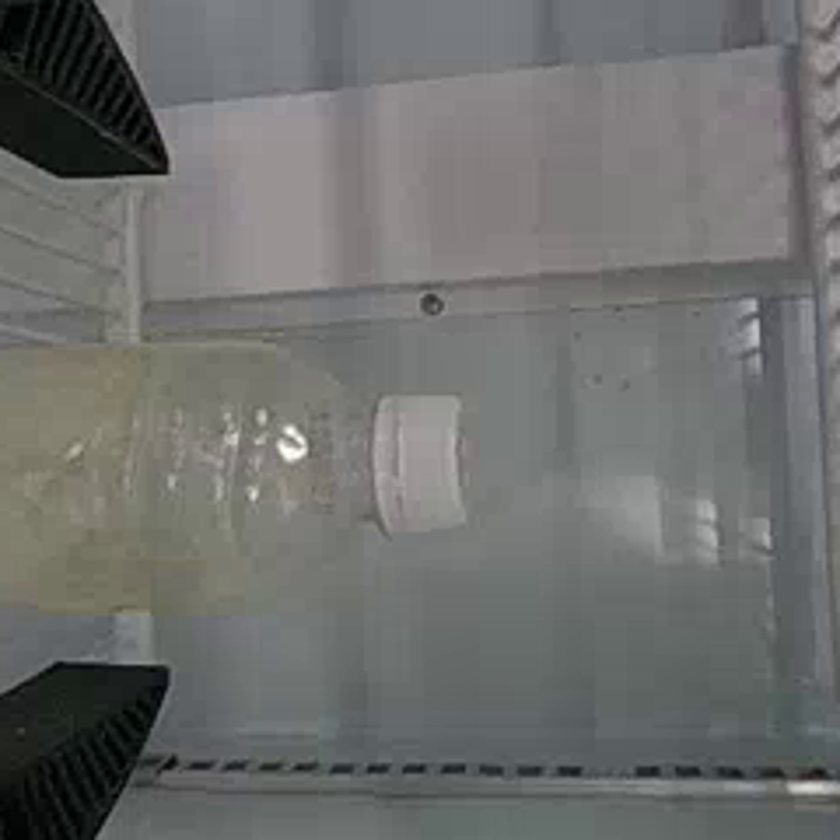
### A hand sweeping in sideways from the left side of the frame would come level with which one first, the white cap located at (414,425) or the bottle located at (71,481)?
The bottle

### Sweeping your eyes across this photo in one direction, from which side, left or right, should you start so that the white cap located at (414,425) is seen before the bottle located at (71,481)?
Right

